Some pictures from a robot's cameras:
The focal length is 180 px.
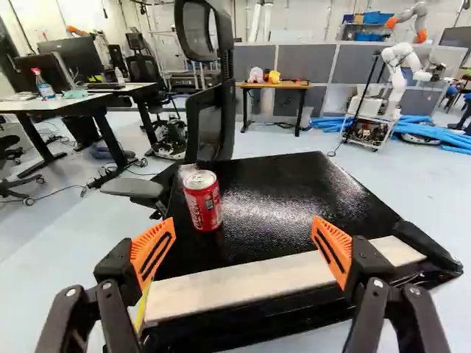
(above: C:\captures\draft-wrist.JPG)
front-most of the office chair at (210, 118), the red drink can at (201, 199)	the red drink can
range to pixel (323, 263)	27.5 centimeters
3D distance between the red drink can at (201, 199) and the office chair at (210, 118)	46.3 centimeters
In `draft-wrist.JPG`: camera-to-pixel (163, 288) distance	25.0 centimeters
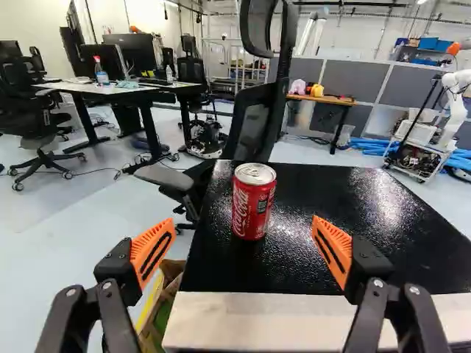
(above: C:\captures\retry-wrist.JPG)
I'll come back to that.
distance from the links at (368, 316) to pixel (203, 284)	17.8 centimeters
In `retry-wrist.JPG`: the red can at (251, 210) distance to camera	23.2 centimeters
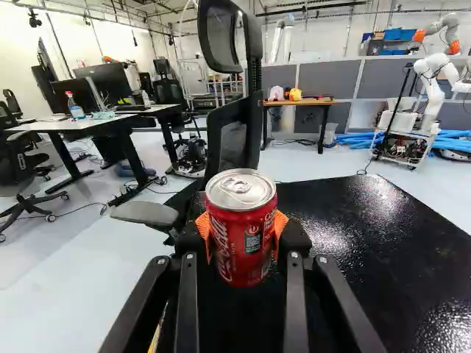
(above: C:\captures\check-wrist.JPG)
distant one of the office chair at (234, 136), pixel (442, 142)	pixel (442, 142)
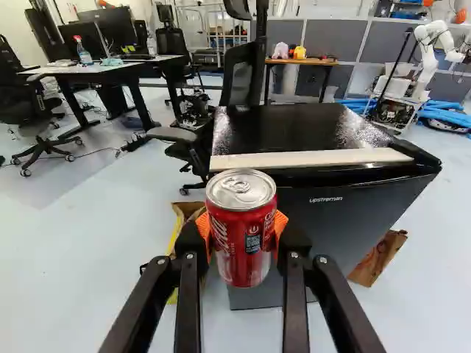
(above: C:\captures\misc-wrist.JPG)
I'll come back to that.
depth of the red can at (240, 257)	15.0 centimeters
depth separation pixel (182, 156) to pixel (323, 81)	163.1 centimeters
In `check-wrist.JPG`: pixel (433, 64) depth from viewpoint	164.0 centimeters
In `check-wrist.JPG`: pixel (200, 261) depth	13.8 centimeters
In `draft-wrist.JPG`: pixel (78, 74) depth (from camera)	172.2 centimeters
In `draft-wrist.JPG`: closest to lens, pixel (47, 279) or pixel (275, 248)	pixel (275, 248)
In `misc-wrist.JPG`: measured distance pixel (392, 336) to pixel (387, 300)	15.9 centimeters
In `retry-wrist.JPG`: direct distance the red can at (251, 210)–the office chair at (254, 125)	46.0 centimeters
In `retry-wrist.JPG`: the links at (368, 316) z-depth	8.8 centimeters
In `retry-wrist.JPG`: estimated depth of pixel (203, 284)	21.4 centimeters
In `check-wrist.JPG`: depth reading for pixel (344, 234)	30.2 centimeters
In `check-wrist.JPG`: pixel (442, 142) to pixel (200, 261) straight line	354.7 centimeters
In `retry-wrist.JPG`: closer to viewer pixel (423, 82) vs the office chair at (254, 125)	the office chair at (254, 125)
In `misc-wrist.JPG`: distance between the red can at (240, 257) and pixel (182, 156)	99.3 centimeters
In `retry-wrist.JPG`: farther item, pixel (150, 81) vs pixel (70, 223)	pixel (150, 81)
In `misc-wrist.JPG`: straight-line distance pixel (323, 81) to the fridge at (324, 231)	298.4 centimeters
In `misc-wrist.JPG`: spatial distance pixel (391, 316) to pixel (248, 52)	137.1 centimeters
